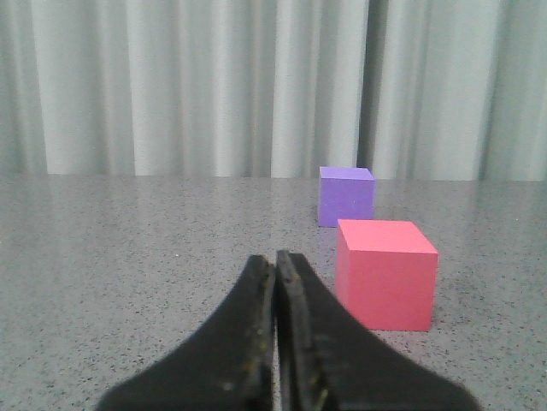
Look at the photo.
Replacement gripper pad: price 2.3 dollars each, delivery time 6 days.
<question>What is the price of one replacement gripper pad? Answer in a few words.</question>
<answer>2.3 dollars</answer>
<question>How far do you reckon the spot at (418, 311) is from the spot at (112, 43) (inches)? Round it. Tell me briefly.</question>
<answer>Measured point to point, the spot at (418, 311) and the spot at (112, 43) are 25 inches apart.</answer>
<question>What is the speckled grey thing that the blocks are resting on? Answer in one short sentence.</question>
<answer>It is a flat surface, like a tabletop or counter.</answer>
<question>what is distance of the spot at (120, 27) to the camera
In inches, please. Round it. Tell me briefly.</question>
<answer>In camera coordinates, the spot at (120, 27) has a depth of 27 inches.</answer>
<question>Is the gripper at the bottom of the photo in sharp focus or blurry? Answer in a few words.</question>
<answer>Blurry, out of focus</answer>
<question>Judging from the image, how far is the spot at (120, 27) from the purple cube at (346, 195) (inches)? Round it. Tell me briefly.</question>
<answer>The 3D distance between the spot at (120, 27) and the purple cube at (346, 195) comes to 18 inches.</answer>
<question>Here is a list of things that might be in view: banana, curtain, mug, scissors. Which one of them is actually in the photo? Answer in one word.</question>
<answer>Curtain</answer>
